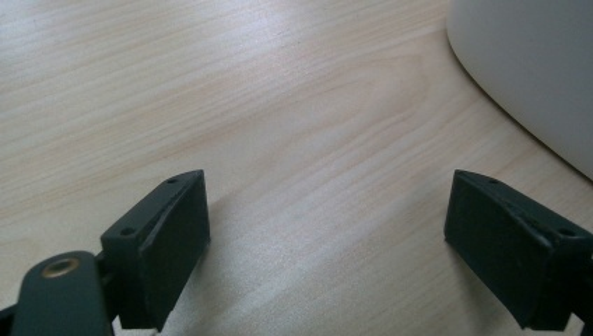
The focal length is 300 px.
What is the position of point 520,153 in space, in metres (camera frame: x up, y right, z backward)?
(0.006, 0.089, -0.120)

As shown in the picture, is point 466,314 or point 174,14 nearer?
point 466,314

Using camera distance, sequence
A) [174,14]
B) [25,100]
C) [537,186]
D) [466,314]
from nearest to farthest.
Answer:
[466,314] → [537,186] → [25,100] → [174,14]

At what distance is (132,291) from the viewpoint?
6.0 centimetres

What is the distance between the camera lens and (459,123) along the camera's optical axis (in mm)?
127

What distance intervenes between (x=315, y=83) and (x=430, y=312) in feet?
0.33

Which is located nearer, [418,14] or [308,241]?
[308,241]

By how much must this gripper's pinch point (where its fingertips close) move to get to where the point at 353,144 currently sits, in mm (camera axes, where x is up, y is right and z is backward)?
(17, 13, -8)

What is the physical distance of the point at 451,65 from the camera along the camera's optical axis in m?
0.14

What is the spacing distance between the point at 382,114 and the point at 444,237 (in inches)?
2.17

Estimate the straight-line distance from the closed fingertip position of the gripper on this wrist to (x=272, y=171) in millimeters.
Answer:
20

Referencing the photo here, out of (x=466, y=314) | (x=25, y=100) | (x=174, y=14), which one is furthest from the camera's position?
(x=174, y=14)

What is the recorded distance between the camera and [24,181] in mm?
114

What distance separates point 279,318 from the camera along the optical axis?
0.302 ft

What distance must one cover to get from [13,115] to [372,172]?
0.15 metres

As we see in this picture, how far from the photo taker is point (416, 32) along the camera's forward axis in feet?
0.51

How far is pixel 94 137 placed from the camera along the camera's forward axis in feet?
0.41

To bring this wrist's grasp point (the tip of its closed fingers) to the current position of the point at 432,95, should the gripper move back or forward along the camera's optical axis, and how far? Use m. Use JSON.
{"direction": "forward", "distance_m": 0.021}

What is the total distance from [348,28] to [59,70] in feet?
0.47

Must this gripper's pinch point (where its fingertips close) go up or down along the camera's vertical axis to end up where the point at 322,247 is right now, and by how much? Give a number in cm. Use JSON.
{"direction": "down", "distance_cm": 1.9}

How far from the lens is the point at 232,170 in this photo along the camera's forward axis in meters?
0.12

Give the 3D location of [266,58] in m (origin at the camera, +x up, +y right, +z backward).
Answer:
(0.053, -0.015, -0.146)

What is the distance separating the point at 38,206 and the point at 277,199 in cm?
8.7

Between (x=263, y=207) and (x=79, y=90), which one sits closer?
(x=263, y=207)

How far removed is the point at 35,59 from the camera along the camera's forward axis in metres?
0.14

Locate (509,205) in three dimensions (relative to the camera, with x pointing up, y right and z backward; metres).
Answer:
(-0.008, 0.049, -0.069)

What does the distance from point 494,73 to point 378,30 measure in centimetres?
5.8
